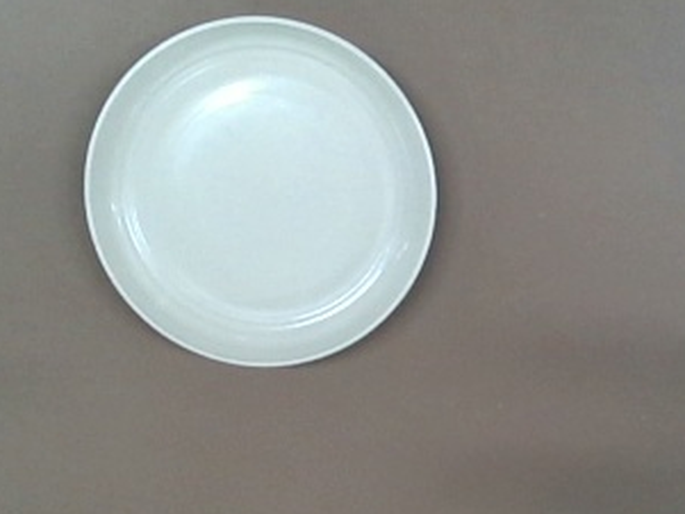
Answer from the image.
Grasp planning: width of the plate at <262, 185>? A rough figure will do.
Around 20 cm, I'd say.
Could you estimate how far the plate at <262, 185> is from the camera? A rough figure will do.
52 cm.
